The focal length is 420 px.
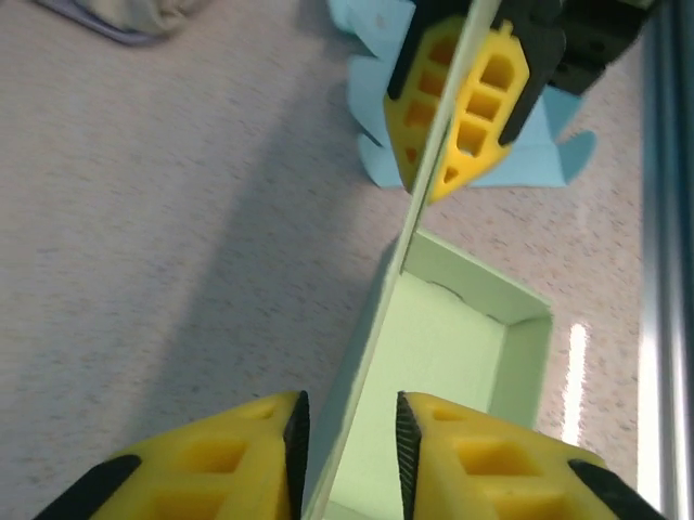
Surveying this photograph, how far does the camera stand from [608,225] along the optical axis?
0.315 metres

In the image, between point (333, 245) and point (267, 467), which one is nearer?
point (267, 467)

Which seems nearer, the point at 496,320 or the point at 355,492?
the point at 355,492

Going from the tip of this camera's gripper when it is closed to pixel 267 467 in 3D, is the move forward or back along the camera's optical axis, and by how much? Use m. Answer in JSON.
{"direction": "back", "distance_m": 0.032}

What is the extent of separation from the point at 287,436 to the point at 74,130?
43.6 cm

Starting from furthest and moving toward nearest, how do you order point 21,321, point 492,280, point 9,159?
point 9,159 → point 21,321 → point 492,280

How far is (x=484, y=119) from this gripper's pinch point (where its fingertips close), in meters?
0.116

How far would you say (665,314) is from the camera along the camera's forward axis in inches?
11.20

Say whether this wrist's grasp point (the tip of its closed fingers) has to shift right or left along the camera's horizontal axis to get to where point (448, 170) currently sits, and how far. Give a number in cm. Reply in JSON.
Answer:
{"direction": "right", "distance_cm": 3.8}

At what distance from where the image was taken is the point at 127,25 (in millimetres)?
427

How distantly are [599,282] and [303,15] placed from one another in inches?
15.21

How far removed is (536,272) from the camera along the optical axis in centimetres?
30.3

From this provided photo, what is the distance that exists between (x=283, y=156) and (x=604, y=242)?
0.263 m

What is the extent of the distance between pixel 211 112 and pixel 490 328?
0.310m

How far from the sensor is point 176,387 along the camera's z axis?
0.285 metres

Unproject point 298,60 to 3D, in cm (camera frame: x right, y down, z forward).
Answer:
(-4.8, -19.8, 41.7)

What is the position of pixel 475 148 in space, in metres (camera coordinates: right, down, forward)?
(0.049, -0.042, 0.160)

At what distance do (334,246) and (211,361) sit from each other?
121 millimetres

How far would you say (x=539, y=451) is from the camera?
0.064 metres

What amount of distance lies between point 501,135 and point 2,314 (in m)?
0.368

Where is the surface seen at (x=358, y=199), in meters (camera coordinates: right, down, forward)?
(0.009, -0.048, 0.341)

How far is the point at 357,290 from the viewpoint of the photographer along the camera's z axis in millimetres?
307

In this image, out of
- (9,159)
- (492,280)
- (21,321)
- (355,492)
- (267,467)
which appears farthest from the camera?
(9,159)

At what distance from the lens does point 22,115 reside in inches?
16.11

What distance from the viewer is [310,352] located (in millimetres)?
289

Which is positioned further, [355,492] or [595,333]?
[595,333]

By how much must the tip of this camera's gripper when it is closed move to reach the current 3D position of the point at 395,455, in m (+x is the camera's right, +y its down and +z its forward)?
(0.027, 0.080, 0.152)
